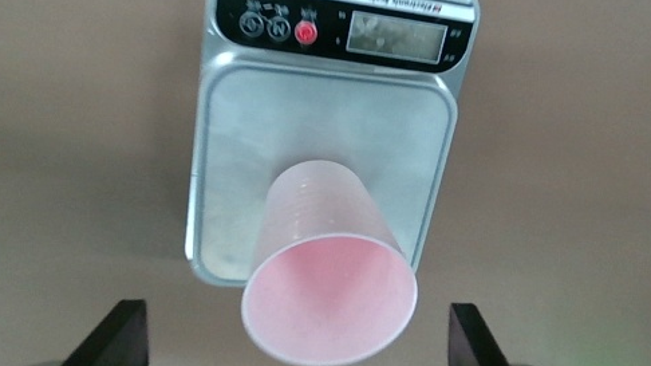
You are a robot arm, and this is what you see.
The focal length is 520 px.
Report the distance the grey scale seen at x=326, y=133 lies ahead of the fingertips along the gripper's heading. -> 131 millimetres
Horizontal and vertical move so the jaws point at the grey scale seen at x=326, y=133? -> 7 millimetres right and 43 millimetres up
